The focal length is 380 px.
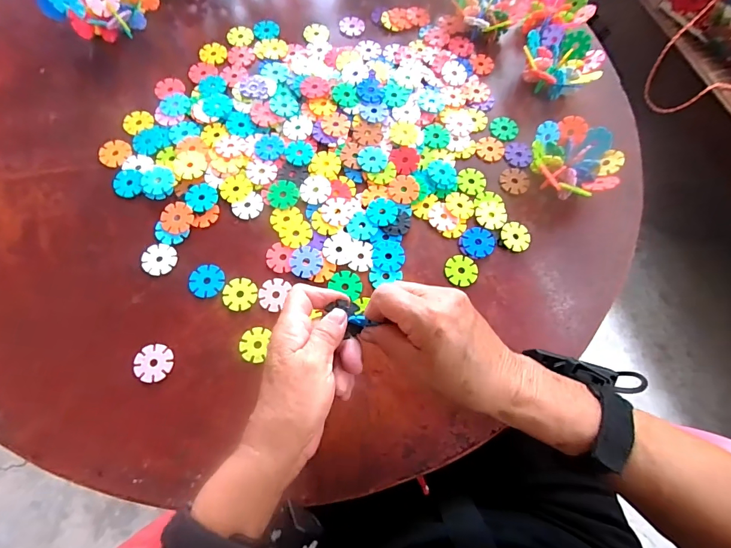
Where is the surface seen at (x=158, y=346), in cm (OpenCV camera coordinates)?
(-18.3, 6.5, 34.1)

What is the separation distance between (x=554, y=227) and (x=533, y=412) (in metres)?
0.227

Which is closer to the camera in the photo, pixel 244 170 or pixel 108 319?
pixel 108 319

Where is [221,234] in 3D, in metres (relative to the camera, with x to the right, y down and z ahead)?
(-0.143, -0.039, 0.383)

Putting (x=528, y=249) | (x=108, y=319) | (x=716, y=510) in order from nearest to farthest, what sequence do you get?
(x=716, y=510) < (x=108, y=319) < (x=528, y=249)

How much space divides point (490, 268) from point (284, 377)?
235mm

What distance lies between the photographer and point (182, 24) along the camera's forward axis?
469mm

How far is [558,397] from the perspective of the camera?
25.2 centimetres

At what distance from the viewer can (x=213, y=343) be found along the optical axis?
34.5cm

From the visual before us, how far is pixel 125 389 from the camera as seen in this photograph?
0.325 metres

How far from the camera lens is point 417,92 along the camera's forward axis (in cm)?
43.9

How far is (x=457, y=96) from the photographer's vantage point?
44.7 centimetres

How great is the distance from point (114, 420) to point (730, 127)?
3.508 feet

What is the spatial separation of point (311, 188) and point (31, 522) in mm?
864

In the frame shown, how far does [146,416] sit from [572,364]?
34.5cm

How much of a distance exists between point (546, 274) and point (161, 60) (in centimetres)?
49.6

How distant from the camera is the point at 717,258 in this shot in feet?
3.002

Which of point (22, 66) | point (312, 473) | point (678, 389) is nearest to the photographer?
point (312, 473)

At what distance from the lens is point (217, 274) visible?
36.6cm

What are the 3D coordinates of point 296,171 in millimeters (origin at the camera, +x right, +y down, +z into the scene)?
(-73, -108, 406)

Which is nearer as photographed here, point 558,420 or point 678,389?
point 558,420

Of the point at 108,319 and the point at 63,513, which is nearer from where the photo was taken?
the point at 108,319

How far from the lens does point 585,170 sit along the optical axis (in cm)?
39.3
